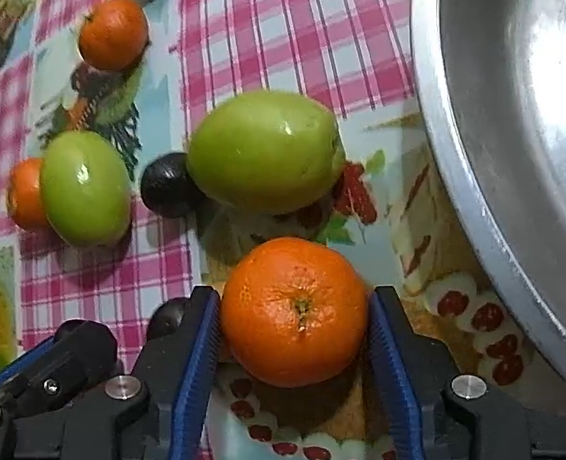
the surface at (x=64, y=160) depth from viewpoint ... 170 millimeters
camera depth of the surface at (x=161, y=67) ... 201 millimeters
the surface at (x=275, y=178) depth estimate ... 132 millimeters
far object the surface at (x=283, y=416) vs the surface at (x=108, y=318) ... The surface at (x=108, y=318)
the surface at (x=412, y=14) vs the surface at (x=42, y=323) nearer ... The surface at (x=412, y=14)
